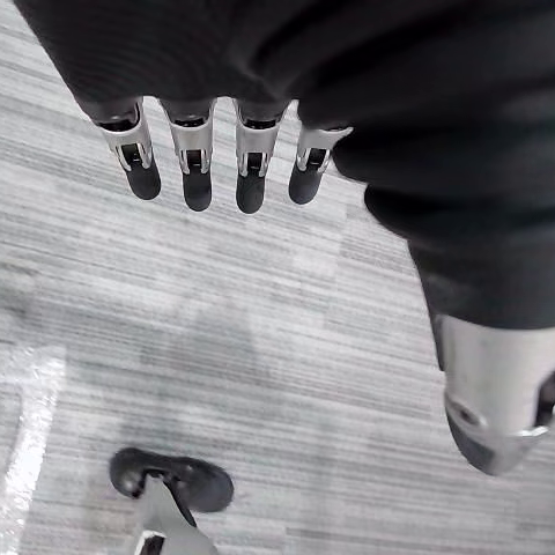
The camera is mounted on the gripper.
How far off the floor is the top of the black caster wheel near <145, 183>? 427 millimetres
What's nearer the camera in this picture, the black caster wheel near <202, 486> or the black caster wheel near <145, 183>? the black caster wheel near <145, 183>
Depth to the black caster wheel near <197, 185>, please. 178 millimetres
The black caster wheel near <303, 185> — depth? 174 millimetres
